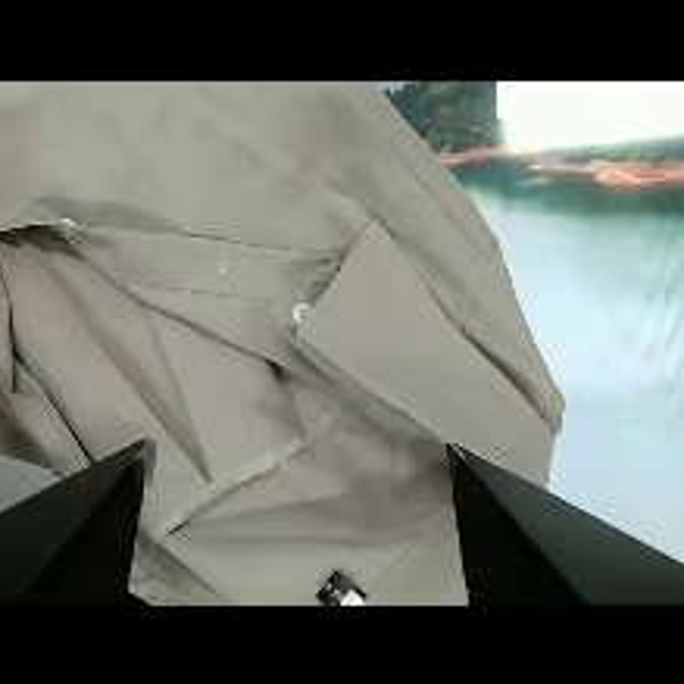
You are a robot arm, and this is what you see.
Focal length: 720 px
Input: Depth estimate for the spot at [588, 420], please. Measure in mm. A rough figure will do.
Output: Depth: 331 mm.
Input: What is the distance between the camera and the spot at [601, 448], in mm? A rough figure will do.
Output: It's about 328 mm away.
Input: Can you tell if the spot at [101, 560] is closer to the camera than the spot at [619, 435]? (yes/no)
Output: Yes.
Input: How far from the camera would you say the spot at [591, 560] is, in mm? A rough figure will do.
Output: Depth: 99 mm.
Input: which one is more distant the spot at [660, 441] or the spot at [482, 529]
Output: I think the spot at [660, 441].
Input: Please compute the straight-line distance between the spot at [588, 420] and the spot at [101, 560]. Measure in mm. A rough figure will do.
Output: They're about 261 mm apart.
